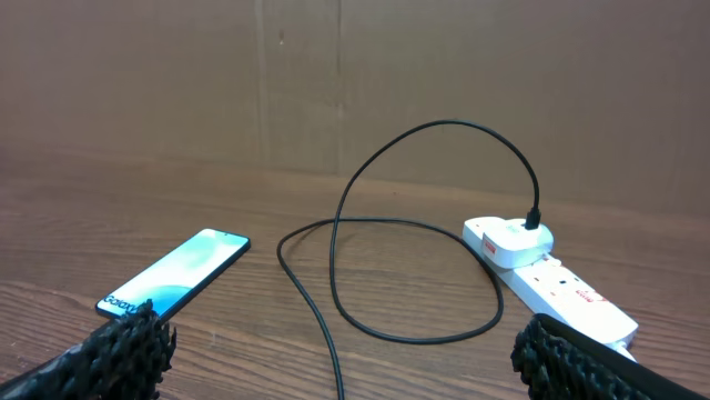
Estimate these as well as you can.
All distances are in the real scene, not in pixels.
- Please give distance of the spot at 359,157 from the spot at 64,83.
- About 621 mm.
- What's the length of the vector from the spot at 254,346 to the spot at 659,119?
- About 608 mm.
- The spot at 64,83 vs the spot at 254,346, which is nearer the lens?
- The spot at 254,346.
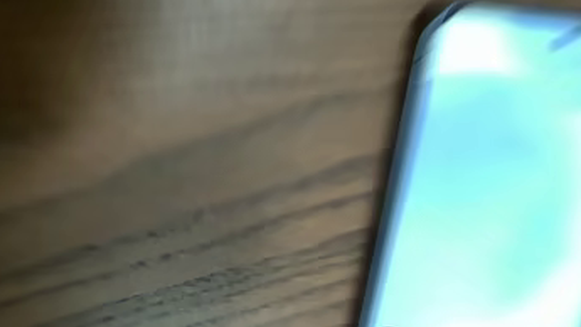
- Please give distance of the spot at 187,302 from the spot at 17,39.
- About 81 mm.
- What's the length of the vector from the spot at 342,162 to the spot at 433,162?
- About 23 mm.
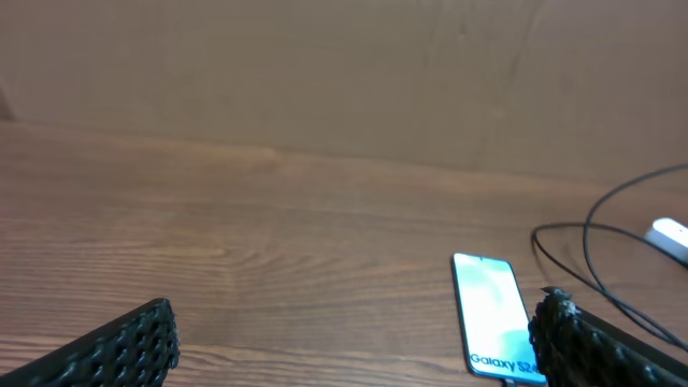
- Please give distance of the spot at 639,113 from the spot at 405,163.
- About 412 mm.
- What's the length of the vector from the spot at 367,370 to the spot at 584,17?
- About 575 mm.
